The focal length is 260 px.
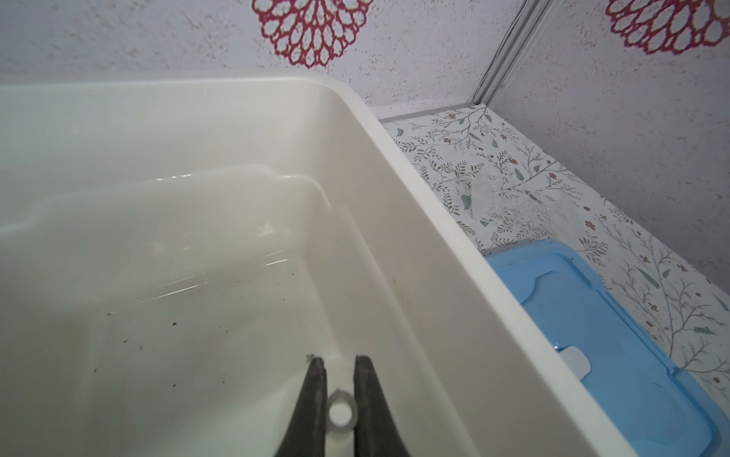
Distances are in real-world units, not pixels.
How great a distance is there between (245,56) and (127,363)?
33.1 cm

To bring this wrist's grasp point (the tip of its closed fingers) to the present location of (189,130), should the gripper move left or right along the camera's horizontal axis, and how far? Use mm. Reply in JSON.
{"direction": "left", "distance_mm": 88}

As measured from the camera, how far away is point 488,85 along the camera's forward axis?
1.980 feet

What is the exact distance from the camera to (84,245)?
167 mm

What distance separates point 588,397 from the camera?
0.248 feet

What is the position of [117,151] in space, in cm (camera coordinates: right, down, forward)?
(-12.2, -3.8, 13.9)

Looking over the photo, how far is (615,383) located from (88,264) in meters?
0.46

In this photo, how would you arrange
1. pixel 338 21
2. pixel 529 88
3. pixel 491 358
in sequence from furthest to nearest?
pixel 529 88 → pixel 338 21 → pixel 491 358

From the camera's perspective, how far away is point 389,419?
0.06m

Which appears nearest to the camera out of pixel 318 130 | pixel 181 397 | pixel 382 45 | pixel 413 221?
pixel 413 221

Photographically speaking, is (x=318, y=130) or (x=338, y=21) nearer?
(x=318, y=130)

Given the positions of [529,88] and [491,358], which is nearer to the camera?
[491,358]

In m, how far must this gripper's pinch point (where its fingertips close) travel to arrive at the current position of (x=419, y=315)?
0.05

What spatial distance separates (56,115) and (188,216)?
0.08 meters

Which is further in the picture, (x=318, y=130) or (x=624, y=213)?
(x=624, y=213)

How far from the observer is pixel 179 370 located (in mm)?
204

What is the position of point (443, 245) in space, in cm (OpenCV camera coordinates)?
(4.0, 0.7, 10.1)

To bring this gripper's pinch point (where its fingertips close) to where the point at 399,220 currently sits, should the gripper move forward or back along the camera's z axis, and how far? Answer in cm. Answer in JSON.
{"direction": "forward", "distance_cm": 2.9}

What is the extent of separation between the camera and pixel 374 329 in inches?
6.48

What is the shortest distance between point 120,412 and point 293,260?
6.59 inches

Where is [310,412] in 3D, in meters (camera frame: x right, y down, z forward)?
(-0.008, 0.044, 0.065)

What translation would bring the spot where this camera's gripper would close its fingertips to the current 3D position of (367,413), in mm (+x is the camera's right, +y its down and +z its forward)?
(7, -7, -30)

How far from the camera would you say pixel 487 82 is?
60.2 cm

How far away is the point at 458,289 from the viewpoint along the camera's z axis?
98 mm

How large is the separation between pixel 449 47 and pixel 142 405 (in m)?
0.64

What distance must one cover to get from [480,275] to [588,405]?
4.3 cm

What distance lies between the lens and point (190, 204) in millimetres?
181
